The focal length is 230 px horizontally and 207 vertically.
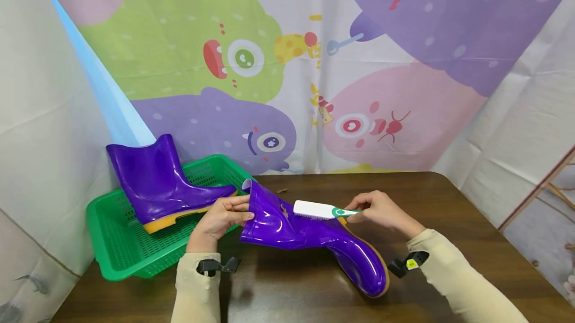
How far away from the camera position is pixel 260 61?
1.596 ft

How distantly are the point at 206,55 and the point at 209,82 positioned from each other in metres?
0.066

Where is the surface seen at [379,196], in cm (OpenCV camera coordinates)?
(17.0, 7.4, 43.1)

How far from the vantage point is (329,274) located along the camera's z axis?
497 millimetres

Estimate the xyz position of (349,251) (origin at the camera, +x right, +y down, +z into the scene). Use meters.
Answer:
(0.118, 0.197, 0.449)

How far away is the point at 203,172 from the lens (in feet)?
2.249

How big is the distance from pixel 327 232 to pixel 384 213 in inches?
4.94

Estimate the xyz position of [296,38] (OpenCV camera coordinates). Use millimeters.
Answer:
(13, -292, 478)

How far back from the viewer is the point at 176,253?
0.484m

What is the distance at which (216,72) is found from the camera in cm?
51.9

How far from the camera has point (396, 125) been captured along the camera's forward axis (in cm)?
62.2

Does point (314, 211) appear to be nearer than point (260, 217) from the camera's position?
No

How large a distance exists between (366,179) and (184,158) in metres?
0.618

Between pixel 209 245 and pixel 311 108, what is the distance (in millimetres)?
422

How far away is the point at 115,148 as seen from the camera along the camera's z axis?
57.2 cm

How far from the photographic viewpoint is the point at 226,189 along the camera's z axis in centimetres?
62.4

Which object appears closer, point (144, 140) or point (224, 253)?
point (224, 253)

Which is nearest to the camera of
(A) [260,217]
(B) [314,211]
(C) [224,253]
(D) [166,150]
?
(A) [260,217]

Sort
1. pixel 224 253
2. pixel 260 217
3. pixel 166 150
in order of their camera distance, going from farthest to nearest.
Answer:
1. pixel 166 150
2. pixel 224 253
3. pixel 260 217

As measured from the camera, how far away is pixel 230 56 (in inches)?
19.09

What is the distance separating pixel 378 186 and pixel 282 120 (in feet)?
1.395

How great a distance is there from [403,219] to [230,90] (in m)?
0.474

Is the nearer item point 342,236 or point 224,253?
point 342,236
